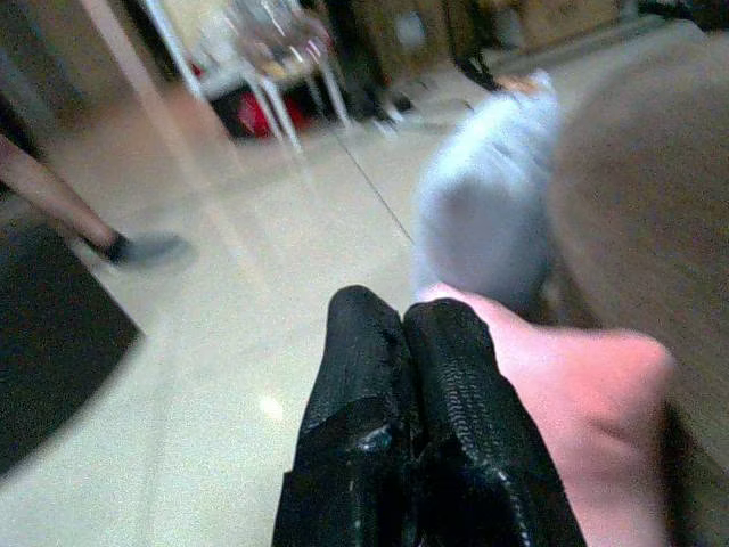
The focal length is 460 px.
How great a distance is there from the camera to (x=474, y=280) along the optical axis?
434mm

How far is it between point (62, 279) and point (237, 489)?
1.766 ft

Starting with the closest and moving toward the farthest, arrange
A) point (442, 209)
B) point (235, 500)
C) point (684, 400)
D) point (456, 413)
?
point (456, 413), point (684, 400), point (442, 209), point (235, 500)

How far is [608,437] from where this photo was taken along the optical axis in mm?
213

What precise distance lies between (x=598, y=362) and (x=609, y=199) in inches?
4.59

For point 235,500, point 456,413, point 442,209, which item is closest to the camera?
point 456,413

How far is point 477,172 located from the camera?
37.9 centimetres

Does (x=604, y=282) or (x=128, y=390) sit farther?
(x=128, y=390)

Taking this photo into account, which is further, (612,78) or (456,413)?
(612,78)

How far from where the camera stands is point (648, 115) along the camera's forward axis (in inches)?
12.32

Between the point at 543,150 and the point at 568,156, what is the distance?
9.5 centimetres

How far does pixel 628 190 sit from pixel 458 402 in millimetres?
267

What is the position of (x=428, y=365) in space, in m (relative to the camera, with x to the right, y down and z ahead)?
(0.009, 0.014, 0.070)

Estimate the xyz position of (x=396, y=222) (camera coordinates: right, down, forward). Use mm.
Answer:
(69, -108, 1037)

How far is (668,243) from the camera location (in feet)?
0.778

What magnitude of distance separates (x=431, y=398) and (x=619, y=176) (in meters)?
0.281

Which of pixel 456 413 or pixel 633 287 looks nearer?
pixel 456 413

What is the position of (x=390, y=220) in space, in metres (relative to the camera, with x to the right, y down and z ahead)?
(0.055, -0.115, 1.054)

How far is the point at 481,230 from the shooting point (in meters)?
0.401

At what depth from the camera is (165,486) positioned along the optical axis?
733 millimetres

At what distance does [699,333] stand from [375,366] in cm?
20.7

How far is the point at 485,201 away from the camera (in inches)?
15.20

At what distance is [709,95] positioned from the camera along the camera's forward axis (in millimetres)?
294
